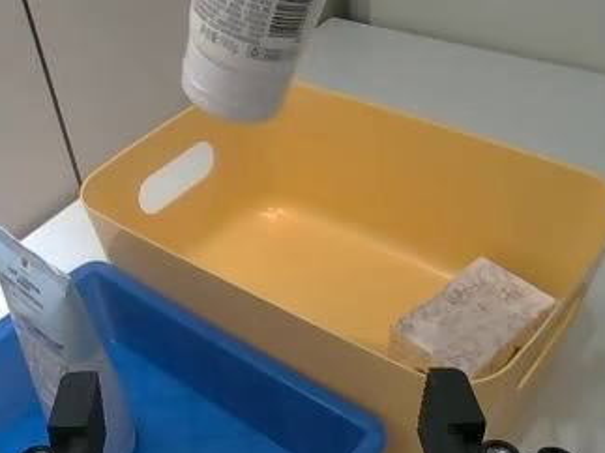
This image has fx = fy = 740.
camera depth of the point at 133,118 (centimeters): 69.4
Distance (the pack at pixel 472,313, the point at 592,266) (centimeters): 7.2
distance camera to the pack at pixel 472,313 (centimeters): 44.8
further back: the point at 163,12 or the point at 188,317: point at 163,12
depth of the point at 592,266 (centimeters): 41.4
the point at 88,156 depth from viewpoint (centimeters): 65.9
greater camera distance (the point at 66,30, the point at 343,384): point at 66,30
